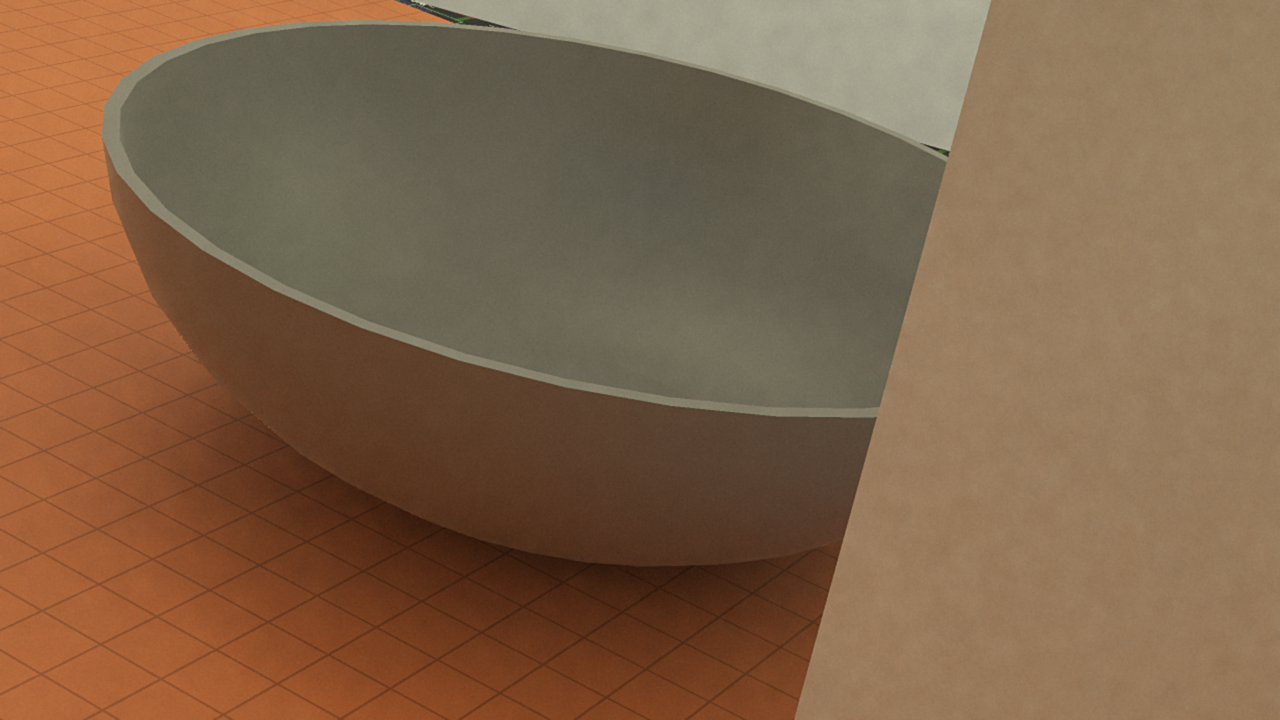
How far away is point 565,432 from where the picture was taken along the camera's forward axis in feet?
1.107

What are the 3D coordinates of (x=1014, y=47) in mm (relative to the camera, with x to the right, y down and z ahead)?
(33, -27, 194)

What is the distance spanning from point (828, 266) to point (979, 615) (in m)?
0.285

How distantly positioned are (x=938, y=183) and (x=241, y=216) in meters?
0.147

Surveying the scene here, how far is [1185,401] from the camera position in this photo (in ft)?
0.606

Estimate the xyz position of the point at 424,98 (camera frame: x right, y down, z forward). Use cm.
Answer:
(-4.8, -5.8, 49.1)

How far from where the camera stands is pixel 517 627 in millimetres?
377

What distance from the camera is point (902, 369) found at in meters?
0.209

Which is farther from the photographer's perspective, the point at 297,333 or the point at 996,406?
the point at 297,333

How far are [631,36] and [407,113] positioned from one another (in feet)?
11.569

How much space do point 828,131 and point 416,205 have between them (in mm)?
93

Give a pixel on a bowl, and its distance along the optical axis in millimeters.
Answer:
[534,267], 491 millimeters

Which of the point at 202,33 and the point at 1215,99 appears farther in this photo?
the point at 202,33

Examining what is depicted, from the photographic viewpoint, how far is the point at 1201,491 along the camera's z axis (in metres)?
0.184

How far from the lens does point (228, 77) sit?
453 mm

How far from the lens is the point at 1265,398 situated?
0.179 metres

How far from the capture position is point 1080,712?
0.646ft
